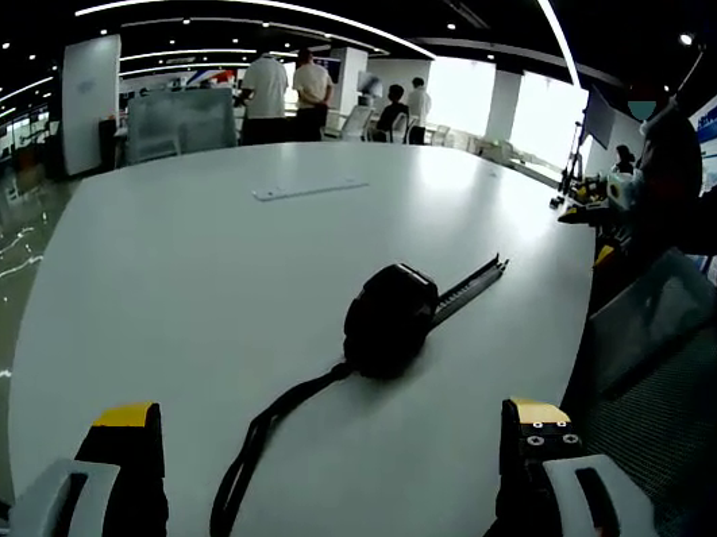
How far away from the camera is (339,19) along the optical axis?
3940 millimetres

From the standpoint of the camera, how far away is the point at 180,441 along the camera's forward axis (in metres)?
0.15

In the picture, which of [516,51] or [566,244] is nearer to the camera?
[566,244]

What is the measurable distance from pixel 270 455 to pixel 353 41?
735.1cm

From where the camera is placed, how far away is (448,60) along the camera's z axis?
529.1cm

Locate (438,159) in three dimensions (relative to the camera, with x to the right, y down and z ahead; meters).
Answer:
(0.362, -0.487, 1.190)

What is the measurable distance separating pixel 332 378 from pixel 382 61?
8.24 metres

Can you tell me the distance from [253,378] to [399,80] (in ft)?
25.23

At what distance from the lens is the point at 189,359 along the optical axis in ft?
0.71

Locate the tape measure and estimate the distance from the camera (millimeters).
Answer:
(388, 320), 215 millimeters

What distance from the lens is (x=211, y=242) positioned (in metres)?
0.38

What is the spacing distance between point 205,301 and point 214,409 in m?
0.13

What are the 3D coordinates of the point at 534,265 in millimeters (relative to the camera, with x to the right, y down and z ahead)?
(330, -6, 465)

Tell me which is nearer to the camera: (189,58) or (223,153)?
(223,153)

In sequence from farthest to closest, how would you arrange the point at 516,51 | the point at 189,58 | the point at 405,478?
the point at 189,58, the point at 516,51, the point at 405,478

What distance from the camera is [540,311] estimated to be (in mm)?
351

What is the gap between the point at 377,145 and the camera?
126.3 centimetres

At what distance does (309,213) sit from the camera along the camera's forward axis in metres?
0.50
